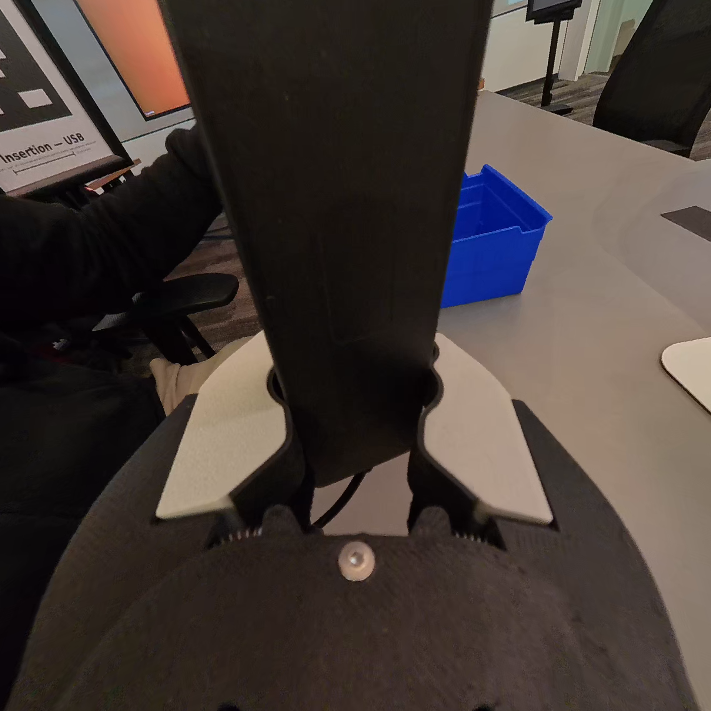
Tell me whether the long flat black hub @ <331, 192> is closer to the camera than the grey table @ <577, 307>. Yes.
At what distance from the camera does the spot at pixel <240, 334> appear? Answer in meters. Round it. 1.69 meters.
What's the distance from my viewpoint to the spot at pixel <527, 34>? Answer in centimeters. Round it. 362 centimeters.
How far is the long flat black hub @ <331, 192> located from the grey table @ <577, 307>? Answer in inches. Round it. 16 inches.
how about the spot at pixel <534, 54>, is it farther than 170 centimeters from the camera Yes.
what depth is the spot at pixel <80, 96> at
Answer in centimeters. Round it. 53 centimeters.
